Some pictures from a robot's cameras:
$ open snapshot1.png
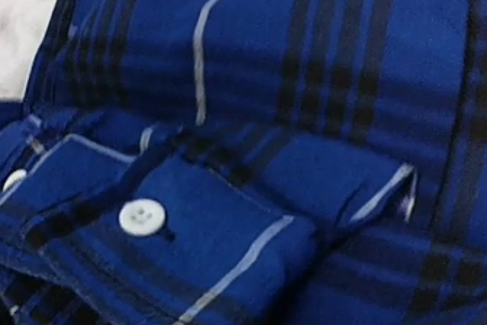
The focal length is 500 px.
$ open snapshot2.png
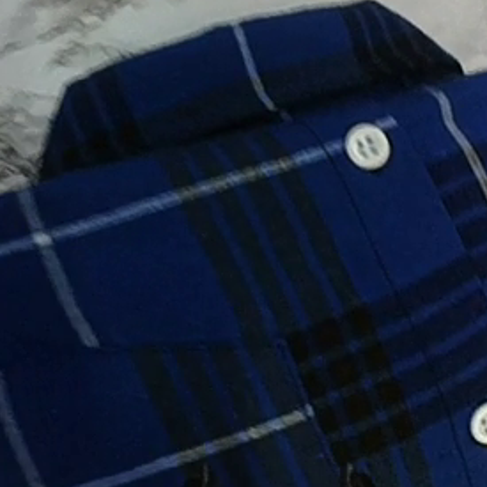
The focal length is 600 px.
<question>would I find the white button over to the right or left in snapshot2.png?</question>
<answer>Right</answer>
